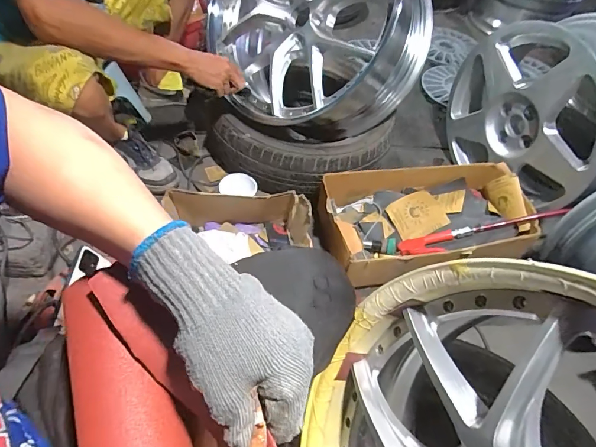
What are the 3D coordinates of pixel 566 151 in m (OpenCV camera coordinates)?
(0.581, -0.156, 0.807)

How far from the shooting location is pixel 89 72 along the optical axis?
62.3 centimetres

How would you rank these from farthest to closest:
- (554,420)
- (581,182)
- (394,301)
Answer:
1. (581,182)
2. (554,420)
3. (394,301)

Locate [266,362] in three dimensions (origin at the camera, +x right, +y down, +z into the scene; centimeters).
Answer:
(-2.0, 8.7, 23.4)

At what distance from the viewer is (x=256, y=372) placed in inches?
9.16

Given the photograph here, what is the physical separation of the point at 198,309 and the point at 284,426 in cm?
9.7

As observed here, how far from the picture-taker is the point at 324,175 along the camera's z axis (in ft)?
2.893

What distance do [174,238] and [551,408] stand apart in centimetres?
66.7

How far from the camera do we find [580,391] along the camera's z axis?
75.7 cm

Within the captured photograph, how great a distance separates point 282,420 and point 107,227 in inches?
6.97

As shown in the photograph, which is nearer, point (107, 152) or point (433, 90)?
point (107, 152)

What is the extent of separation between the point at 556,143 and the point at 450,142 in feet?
1.004

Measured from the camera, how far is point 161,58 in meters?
0.733

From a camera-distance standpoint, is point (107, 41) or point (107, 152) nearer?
point (107, 152)

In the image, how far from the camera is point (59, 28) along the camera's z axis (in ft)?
2.015

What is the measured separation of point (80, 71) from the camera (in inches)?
23.85

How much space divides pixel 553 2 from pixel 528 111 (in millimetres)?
994

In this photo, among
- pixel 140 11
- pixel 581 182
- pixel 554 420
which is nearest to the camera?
pixel 554 420

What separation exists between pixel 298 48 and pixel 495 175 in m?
0.575

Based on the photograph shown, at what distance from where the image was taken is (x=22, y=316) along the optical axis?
29.52 inches

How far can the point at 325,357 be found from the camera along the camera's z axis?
0.388 m

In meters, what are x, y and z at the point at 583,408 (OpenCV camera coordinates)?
(0.561, 0.365, 0.733)

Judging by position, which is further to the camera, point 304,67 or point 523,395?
point 304,67
